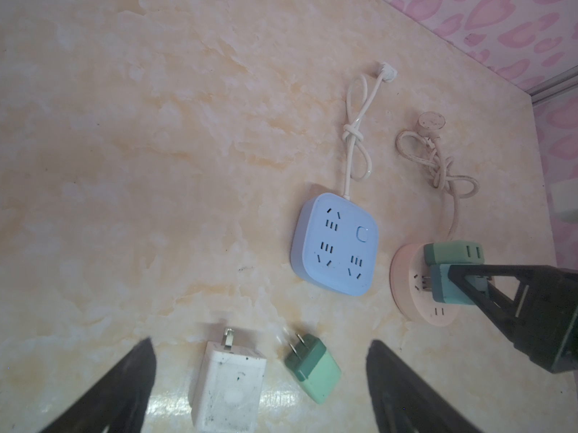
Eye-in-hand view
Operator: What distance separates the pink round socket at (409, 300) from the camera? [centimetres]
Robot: 32.4 centimetres
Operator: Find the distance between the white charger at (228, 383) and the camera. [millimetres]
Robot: 202 millimetres
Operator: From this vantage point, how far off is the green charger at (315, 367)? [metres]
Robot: 0.248 metres
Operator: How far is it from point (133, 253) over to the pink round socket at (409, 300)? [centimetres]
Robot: 32.0 centimetres
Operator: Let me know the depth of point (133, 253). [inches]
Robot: 8.2 inches
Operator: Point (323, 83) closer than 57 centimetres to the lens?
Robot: yes
